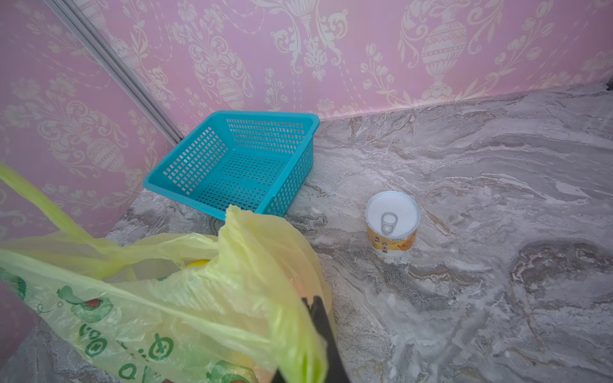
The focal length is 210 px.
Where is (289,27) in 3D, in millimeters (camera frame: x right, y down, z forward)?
(-42, -337, 487)

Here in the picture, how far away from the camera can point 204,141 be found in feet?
1.914

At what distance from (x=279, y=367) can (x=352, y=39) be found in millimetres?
555

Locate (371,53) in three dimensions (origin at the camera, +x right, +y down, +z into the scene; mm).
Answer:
(143, -283, 490)

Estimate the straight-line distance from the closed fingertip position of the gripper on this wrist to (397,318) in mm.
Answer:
251

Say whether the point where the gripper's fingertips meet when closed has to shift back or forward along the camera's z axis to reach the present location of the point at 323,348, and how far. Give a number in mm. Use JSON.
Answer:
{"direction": "back", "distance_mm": 28}

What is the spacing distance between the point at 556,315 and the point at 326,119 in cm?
53.4

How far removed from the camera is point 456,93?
0.513 meters

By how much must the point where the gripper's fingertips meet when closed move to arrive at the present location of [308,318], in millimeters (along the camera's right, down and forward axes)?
(1, -5, -16)

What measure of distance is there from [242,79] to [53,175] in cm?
52.6

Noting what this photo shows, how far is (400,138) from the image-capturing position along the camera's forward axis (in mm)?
483

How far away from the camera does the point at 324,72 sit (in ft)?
1.782

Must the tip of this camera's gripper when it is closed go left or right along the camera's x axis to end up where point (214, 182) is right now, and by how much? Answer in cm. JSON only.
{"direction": "left", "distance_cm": 25.0}

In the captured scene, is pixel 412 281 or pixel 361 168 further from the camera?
pixel 361 168

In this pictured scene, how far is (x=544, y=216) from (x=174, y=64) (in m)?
0.876

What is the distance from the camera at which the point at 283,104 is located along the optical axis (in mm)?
640

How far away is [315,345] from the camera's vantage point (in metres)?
0.068

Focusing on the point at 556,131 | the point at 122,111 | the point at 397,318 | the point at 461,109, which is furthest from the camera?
the point at 122,111

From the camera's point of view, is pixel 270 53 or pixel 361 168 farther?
pixel 270 53

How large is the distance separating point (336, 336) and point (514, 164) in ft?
1.295

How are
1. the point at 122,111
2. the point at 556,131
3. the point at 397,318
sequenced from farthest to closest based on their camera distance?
the point at 122,111
the point at 556,131
the point at 397,318

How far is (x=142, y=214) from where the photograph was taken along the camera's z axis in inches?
23.22

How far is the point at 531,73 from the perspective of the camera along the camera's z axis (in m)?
0.453

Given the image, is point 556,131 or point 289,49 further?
point 289,49

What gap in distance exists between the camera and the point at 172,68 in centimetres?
63.4

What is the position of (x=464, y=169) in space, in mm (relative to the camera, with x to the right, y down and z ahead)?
(283, -28, 390)
